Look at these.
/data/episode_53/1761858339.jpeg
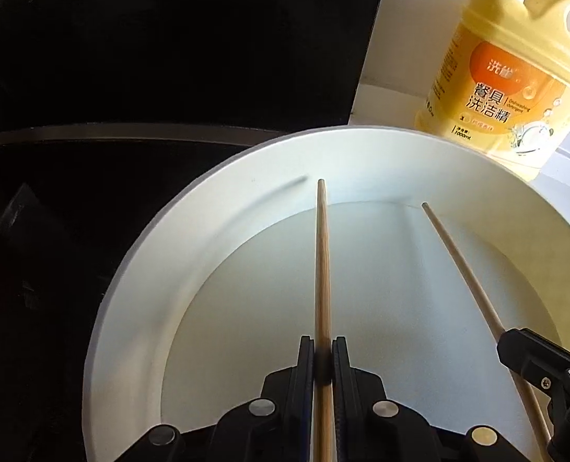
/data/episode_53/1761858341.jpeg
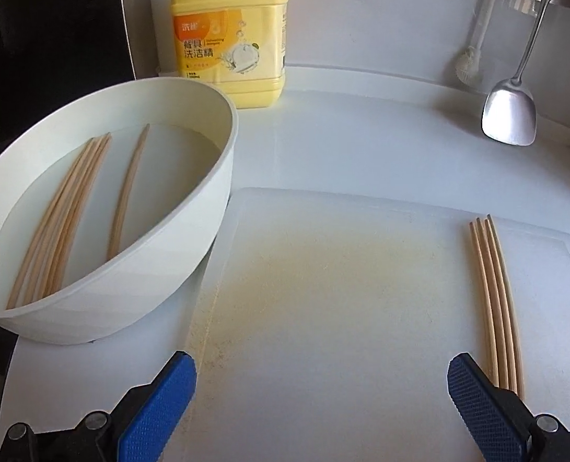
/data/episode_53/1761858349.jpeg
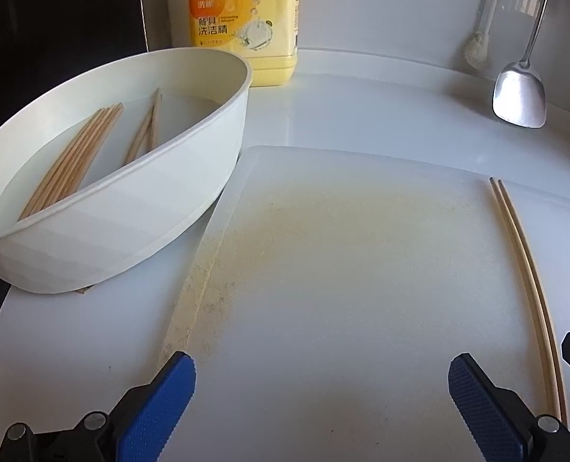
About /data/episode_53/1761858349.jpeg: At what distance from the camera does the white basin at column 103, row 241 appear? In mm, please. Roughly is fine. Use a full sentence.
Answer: The range from the camera to the white basin at column 103, row 241 is 151 mm.
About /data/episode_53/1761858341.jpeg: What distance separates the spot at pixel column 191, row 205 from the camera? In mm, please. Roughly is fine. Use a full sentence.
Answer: From the lens, the spot at pixel column 191, row 205 is about 171 mm away.
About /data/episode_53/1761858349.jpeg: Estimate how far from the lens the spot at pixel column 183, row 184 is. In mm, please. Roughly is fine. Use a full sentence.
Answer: The estimated depth of the spot at pixel column 183, row 184 from the camera is 171 mm.
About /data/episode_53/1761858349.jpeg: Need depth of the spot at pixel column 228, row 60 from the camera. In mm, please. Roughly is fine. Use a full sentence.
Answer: From where the picture was taken, the spot at pixel column 228, row 60 is about 263 mm away.
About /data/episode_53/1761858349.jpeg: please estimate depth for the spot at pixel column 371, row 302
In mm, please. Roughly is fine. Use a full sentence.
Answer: Measured from the camera, the spot at pixel column 371, row 302 is 158 mm away.
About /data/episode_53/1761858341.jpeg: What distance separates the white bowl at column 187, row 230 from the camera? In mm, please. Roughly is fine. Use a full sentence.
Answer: The distance from the camera to the white bowl at column 187, row 230 is 178 mm.
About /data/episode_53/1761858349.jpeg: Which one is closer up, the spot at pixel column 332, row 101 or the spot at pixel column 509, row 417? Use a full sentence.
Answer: Comparing the spot at pixel column 332, row 101 and the spot at pixel column 509, row 417, the smaller distance from the camera belongs to the spot at pixel column 509, row 417.
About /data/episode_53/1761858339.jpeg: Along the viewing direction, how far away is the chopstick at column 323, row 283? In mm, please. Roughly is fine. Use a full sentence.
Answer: From the lens, the chopstick at column 323, row 283 is about 147 mm away.
